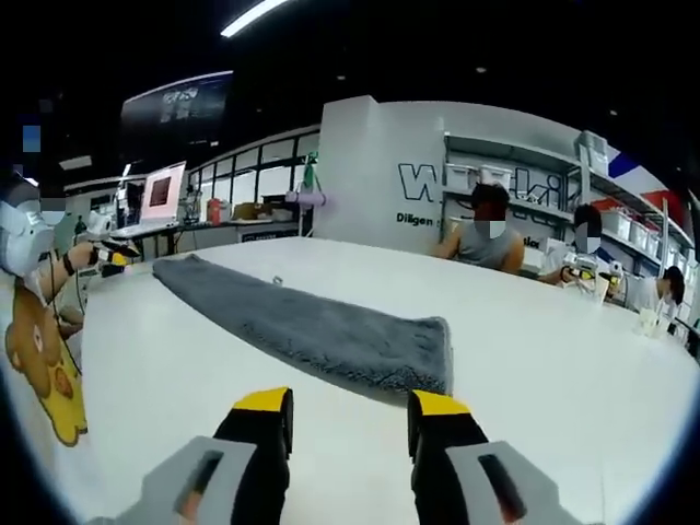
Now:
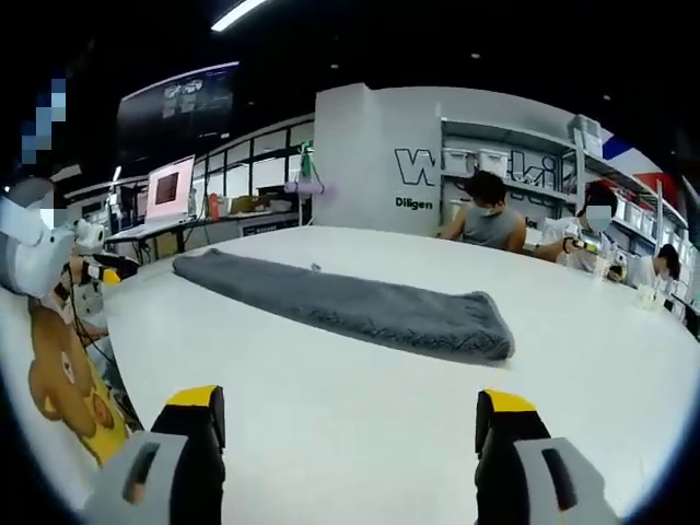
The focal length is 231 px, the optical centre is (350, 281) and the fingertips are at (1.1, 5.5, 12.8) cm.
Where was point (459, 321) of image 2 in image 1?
[397, 352]
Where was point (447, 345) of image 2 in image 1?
[364, 379]
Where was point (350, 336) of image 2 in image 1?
[271, 355]
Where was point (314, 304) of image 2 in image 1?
[250, 318]
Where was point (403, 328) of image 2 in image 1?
[318, 353]
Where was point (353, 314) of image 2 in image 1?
[279, 331]
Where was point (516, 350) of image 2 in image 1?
[455, 391]
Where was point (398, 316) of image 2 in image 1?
[326, 339]
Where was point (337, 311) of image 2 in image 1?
[266, 326]
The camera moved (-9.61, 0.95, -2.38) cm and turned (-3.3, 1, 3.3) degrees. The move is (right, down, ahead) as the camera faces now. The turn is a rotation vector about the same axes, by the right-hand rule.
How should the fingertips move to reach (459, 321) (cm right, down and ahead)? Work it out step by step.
In image 1: (397, 352)
Lens distortion: too large to triangulate
Depth by eye ≈ 28.9 cm
Right of the camera ≈ 14.9 cm
Down from the camera ≈ 5.5 cm
Offset = (right, down, depth) − fingertips = (14.9, 5.5, 28.9) − (1.1, 5.5, 12.8) = (13.8, 0.0, 16.1) cm
Between the fingers? no
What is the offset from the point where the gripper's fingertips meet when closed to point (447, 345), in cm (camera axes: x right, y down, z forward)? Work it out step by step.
In image 1: (364, 379)
Lens distortion: too large to triangulate
Depth by eye ≈ 23.9 cm
Right of the camera ≈ 11.0 cm
Down from the camera ≈ 7.2 cm
Offset = (right, down, depth) − fingertips = (11.0, 7.2, 23.9) − (1.1, 5.5, 12.8) = (9.9, 1.7, 11.1) cm
Between the fingers? no
